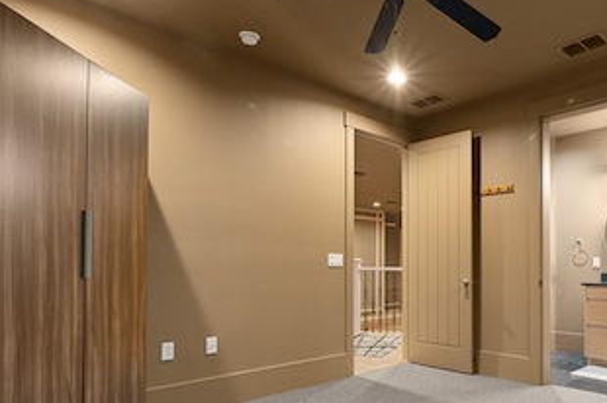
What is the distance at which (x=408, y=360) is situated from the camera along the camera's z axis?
442cm

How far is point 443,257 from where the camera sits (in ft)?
13.9

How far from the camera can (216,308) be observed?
11.4ft

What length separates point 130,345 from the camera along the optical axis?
2514mm

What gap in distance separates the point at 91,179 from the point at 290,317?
1981mm

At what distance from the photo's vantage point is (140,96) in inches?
110

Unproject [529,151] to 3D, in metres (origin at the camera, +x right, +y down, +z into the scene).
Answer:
(2.06, -0.45, 3.72)

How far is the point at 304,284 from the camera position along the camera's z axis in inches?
154

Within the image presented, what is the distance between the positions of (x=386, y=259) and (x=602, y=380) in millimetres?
8464

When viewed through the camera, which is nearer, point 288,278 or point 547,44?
point 547,44

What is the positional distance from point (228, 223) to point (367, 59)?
1.68 m

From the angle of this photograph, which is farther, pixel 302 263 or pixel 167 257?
pixel 302 263

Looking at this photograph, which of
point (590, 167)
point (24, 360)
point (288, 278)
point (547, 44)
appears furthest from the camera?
point (590, 167)

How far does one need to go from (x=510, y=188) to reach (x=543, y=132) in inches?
22.7

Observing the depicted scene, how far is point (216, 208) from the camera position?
3.60 metres

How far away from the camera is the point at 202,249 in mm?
3501

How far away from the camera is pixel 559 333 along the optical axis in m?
4.83

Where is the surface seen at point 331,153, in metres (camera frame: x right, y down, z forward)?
(0.32, -0.42, 4.25)

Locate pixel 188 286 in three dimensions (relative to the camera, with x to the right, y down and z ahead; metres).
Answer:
(-0.76, 0.64, 3.40)

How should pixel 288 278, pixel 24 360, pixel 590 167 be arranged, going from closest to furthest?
pixel 24 360
pixel 288 278
pixel 590 167

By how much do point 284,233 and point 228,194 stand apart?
0.57 m

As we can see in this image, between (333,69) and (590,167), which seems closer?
(333,69)

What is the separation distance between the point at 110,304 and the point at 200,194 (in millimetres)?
1274
